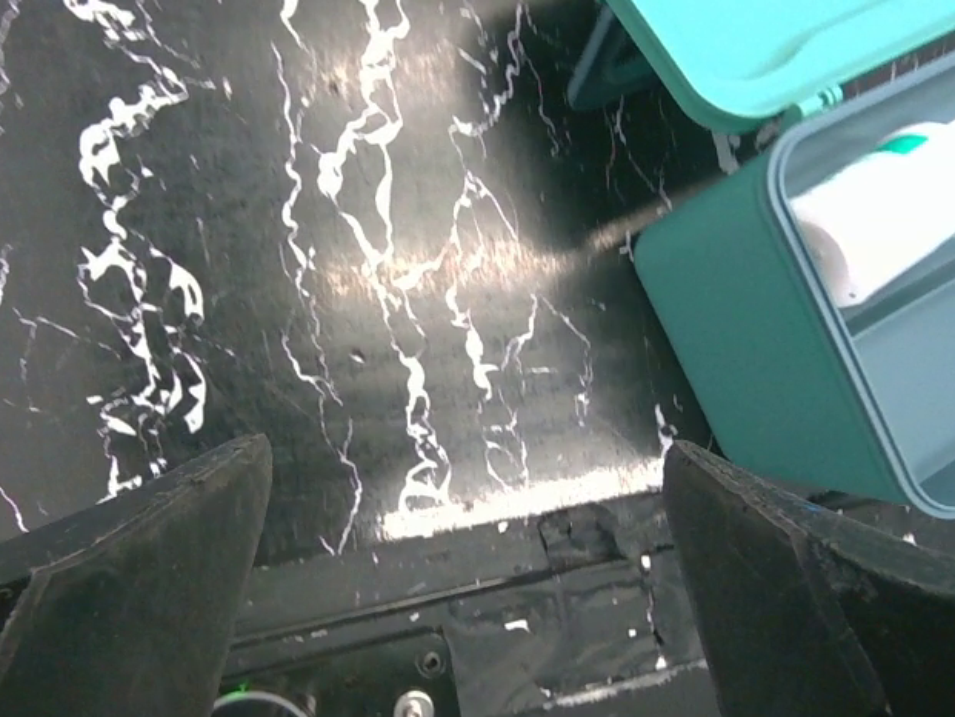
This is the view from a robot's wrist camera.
Shove the bottle at (909, 196) toward the lid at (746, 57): does it go left or right in this picture? left
Poking the bottle at (909, 196) so it drifts toward the lid: left or right side, as the camera sees it? right
If this image were a map with north pointing up, which of the bottle at (909, 196) or the lid would lie further north? the lid
